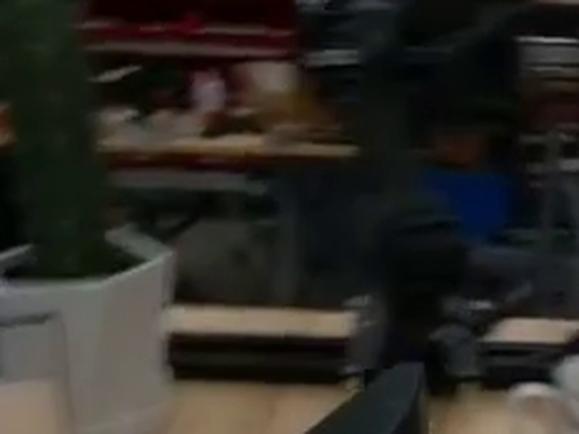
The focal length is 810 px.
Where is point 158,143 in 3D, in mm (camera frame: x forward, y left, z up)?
(3109, 443, 258)

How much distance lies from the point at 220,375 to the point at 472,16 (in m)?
0.435

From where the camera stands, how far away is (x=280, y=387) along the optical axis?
2.473 ft

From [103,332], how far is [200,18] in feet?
11.185

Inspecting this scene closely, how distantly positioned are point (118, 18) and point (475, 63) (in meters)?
3.684

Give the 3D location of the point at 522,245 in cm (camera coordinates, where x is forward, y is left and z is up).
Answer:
(281.2, -83.2, -10.0)

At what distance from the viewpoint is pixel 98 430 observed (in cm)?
66.1

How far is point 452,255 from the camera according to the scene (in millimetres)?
710

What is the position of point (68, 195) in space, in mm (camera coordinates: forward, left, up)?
(656, 157, 14)

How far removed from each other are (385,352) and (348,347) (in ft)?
0.201

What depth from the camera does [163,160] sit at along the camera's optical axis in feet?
10.494

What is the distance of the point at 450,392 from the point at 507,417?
0.213 feet

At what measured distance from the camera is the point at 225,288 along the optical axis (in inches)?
130.30

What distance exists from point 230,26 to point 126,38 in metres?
0.454

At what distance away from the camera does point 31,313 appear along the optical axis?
62.9 cm

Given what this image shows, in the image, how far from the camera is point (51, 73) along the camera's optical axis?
2.104 ft

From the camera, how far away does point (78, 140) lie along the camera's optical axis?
660 millimetres

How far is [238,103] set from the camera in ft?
10.642
